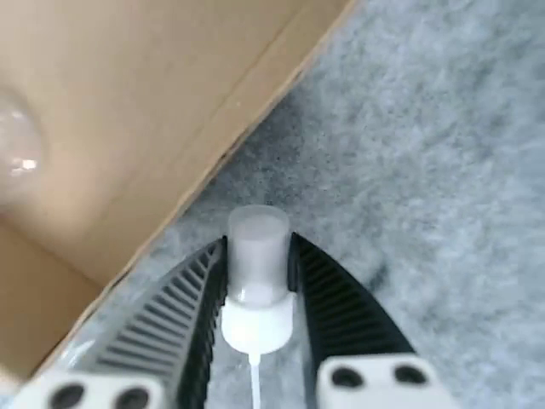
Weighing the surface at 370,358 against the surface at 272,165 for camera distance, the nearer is the surface at 370,358.
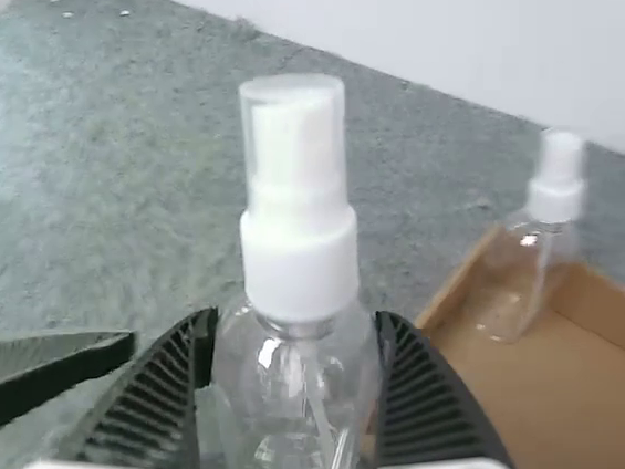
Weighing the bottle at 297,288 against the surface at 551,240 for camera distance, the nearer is the bottle at 297,288.
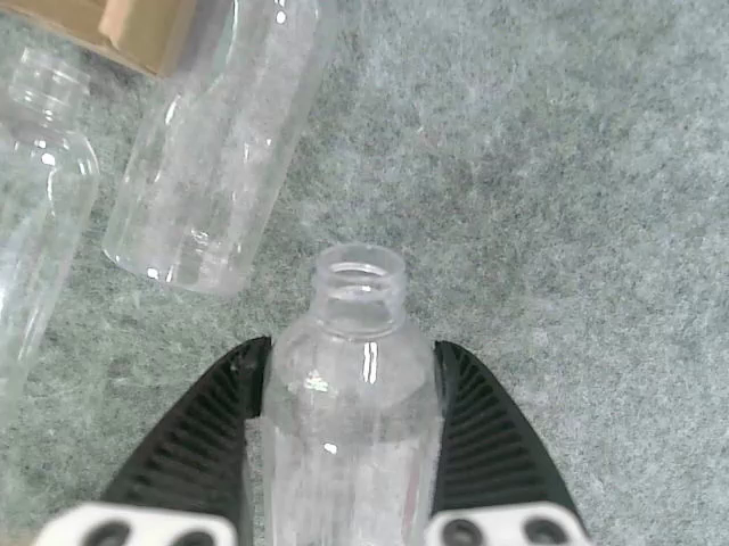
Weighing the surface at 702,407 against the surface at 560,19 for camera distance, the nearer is the surface at 560,19.
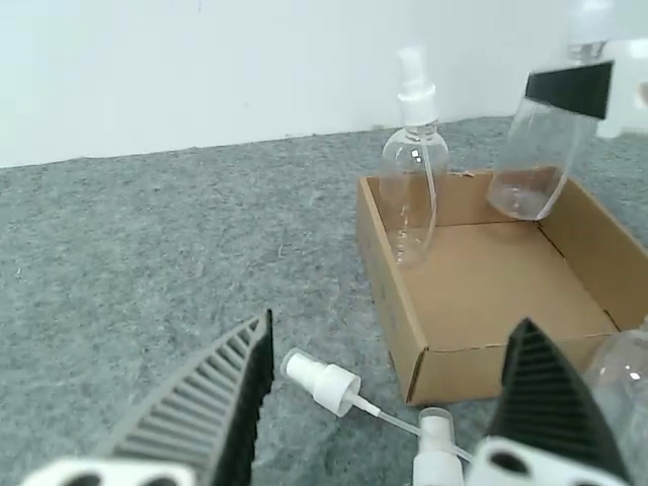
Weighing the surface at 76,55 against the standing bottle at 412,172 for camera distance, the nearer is the standing bottle at 412,172.
